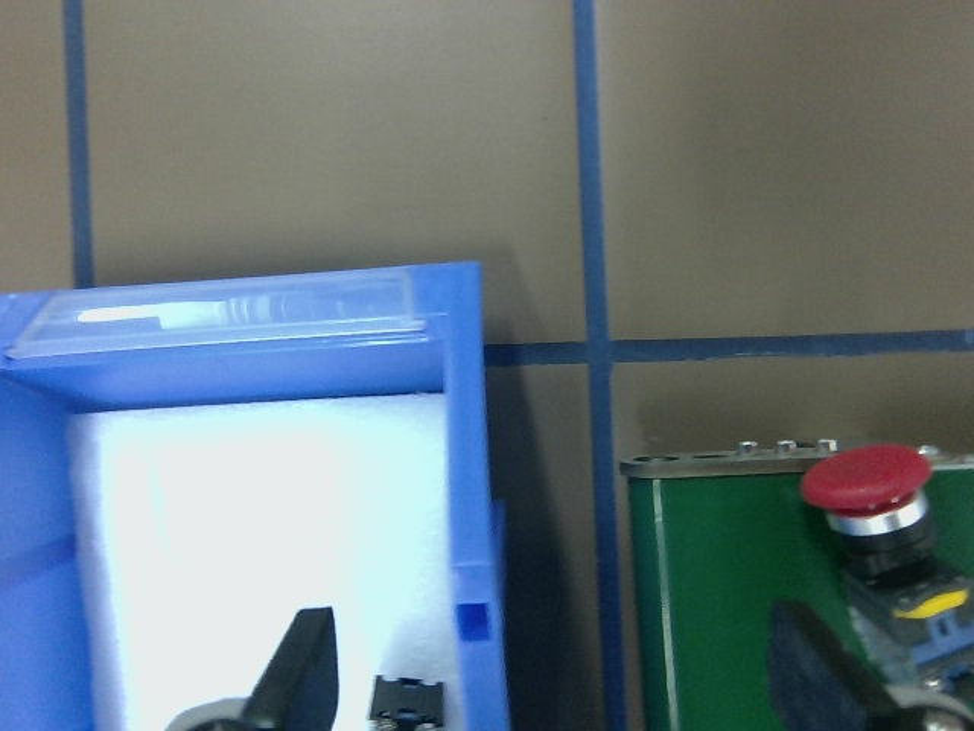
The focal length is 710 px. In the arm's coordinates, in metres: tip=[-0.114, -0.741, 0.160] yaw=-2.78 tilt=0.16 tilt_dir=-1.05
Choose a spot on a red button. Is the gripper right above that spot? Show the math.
Red button: pixel (868, 480)
Spot straight below the gripper: (530, 508)
Error right in the image ~ 0.106 m
Error up in the image ~ 0.022 m
Image right, in the arm's axes = (cos(yaw), sin(yaw)) = (cos(-2.78), sin(-2.78)) = (-0.935, -0.354)
Image up, in the arm's axes = (-sin(yaw), cos(yaw)) = (0.354, -0.935)
Move = error right * image right + error up * image up = 0.106 * (-0.935, -0.354) + 0.022 * (0.354, -0.935) = (-0.091, -0.058) m
Goal = tip + move = (-0.114, -0.741) + (-0.091, -0.058) = (-0.205, -0.799) m
Length of the move = sqrt((-0.091)**2 + (-0.058)**2) = 0.108 m
Lined up (within 0.02 m)? 0.108 >= 0.02, so no
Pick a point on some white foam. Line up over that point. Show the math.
White foam: pixel (229, 518)
Spot straight below the gripper: (530, 508)
Error right in the image ~ -0.130 m
Error up in the image ~ 0.002 m
Image right, in the arm's axes = (cos(yaw), sin(yaw)) = (cos(-2.78), sin(-2.78)) = (-0.935, -0.354)
Image up, in the arm's axes = (-sin(yaw), cos(yaw)) = (0.354, -0.935)
Move = error right * image right + error up * image up = -0.130 * (-0.935, -0.354) + 0.002 * (0.354, -0.935) = (0.122, 0.044) m
Goal = tip + move = (-0.114, -0.741) + (0.122, 0.044) = (0.008, -0.697) m
Length of the move = sqrt(0.122**2 + 0.044**2) = 0.130 m
Lined up before the move (within 0.02 m)? 0.130 >= 0.02, so no
